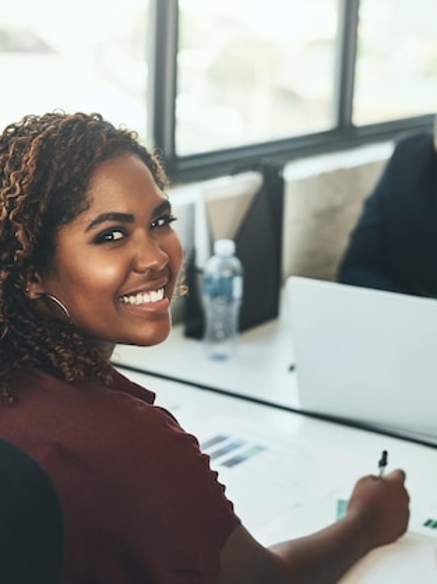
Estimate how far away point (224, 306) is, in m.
2.27
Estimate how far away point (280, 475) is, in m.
1.72
